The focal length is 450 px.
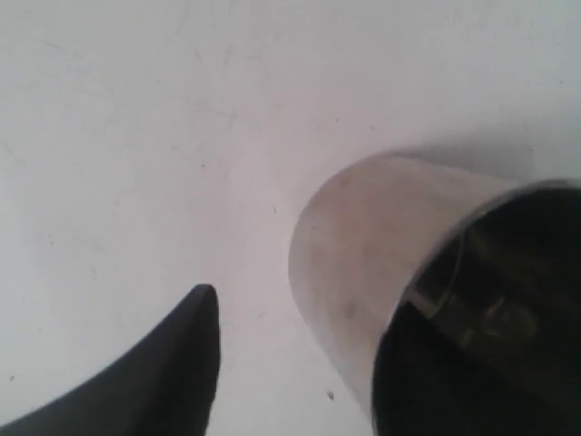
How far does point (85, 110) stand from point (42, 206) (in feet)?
0.115

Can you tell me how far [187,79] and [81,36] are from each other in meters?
0.035

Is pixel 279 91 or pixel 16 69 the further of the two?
pixel 279 91

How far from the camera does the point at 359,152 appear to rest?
18.1 cm

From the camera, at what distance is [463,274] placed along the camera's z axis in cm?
18.4

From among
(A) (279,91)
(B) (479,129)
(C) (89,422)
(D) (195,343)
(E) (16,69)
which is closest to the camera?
(C) (89,422)

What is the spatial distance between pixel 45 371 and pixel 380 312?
121mm

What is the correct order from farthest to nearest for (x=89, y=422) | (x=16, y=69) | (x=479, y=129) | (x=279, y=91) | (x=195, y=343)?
(x=479, y=129) → (x=279, y=91) → (x=16, y=69) → (x=195, y=343) → (x=89, y=422)

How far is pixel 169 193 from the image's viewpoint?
16.1 centimetres

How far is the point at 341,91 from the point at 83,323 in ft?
0.419

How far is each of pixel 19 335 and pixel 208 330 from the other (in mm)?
84

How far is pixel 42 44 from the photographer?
0.144m

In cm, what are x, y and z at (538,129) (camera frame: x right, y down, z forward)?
(11.4, -3.1, 20.6)

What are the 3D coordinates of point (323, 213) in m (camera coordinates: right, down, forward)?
(0.013, 0.006, 0.161)

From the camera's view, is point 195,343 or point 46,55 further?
point 46,55

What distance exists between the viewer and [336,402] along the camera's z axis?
0.191 m

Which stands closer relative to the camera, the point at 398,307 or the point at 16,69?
the point at 398,307

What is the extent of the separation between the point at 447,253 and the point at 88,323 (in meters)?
0.141

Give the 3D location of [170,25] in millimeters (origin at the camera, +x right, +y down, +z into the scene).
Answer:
(-41, -59, 154)

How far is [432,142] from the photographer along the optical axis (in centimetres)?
19.1

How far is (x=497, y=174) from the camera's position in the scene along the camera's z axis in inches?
7.96

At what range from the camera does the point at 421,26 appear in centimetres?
18.2

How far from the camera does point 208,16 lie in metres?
0.158
